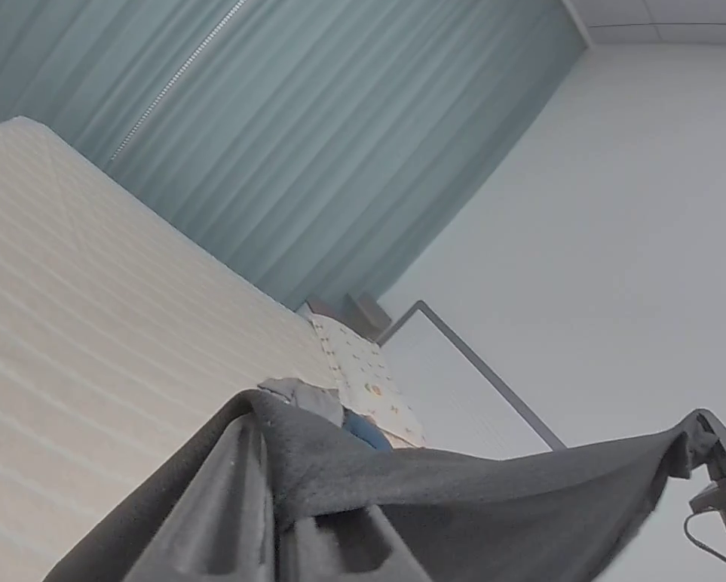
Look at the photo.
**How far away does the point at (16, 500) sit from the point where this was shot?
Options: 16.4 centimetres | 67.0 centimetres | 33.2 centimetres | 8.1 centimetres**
33.2 centimetres

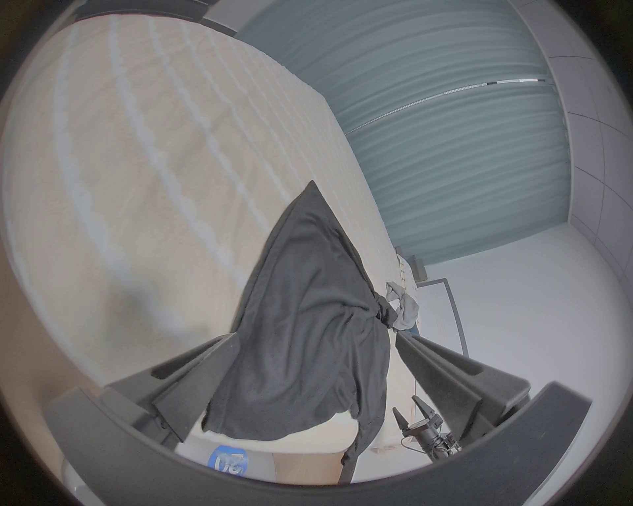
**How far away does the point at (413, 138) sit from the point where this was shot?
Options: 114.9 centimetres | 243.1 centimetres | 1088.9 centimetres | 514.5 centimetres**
114.9 centimetres

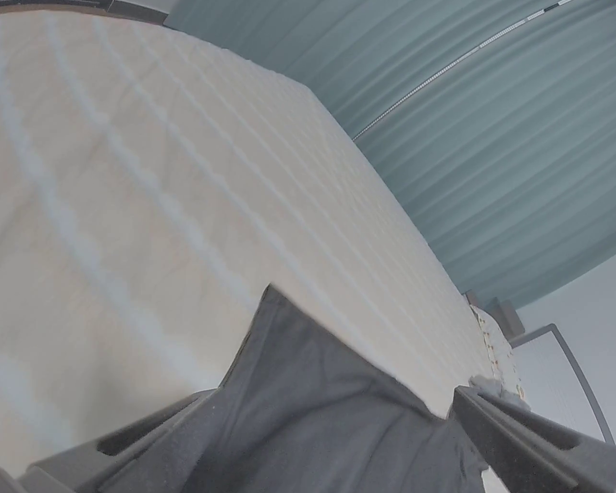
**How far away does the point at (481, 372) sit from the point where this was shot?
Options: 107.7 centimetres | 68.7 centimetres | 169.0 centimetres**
68.7 centimetres

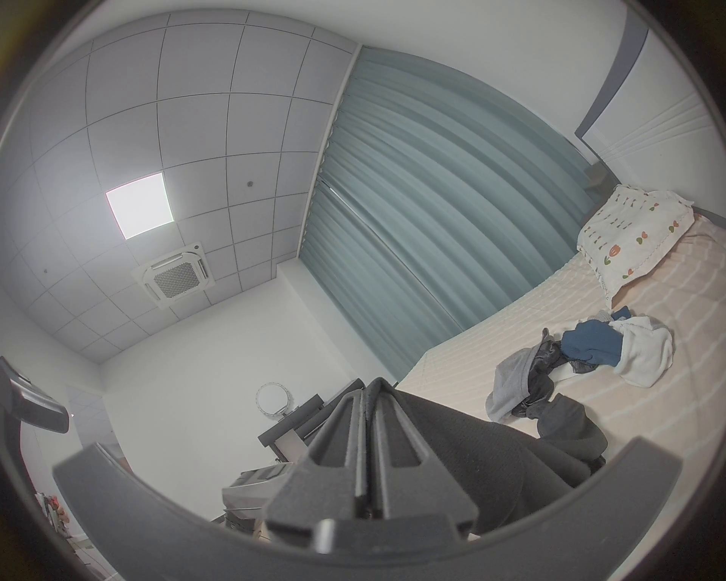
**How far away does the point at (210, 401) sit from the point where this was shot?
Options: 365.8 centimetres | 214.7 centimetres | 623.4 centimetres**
214.7 centimetres

